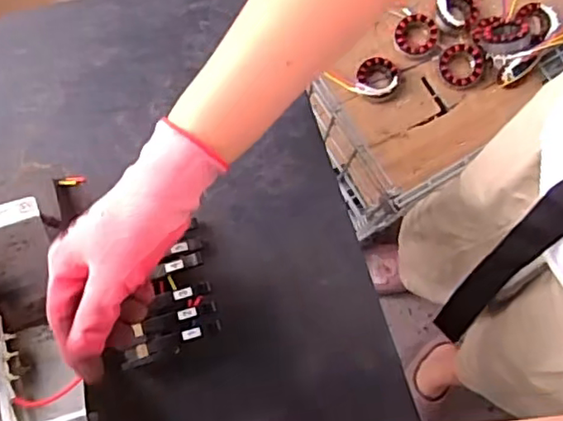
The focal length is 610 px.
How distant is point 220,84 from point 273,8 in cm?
5.3

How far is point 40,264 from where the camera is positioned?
0.458m

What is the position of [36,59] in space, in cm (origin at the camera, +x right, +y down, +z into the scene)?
(-22.3, -13.9, 53.7)

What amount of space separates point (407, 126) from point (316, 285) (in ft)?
2.594

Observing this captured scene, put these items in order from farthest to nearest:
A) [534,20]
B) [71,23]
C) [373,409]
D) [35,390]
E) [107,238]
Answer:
[534,20], [71,23], [373,409], [35,390], [107,238]

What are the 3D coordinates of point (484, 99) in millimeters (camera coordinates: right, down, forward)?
(409, -225, 1244)

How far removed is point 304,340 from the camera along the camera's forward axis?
509 millimetres

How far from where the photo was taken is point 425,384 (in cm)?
120.2

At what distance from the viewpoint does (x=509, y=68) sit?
1.190m

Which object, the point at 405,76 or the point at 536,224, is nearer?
the point at 536,224

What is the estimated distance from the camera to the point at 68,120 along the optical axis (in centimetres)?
52.7

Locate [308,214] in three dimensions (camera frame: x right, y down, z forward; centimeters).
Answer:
(2.3, 0.3, 51.8)

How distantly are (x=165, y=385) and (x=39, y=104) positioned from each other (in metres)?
0.271

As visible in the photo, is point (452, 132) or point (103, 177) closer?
point (103, 177)

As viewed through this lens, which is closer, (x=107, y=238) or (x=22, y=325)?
(x=107, y=238)

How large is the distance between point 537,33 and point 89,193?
41.48 inches

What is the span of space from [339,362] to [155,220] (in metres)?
0.235

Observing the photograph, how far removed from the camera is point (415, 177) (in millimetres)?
1202

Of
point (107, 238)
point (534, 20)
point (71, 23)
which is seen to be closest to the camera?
point (107, 238)

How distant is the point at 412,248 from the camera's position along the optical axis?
1011 millimetres

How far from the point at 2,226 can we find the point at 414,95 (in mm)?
957

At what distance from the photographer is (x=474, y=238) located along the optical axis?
0.779 meters

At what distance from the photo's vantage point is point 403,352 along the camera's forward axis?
4.299 feet
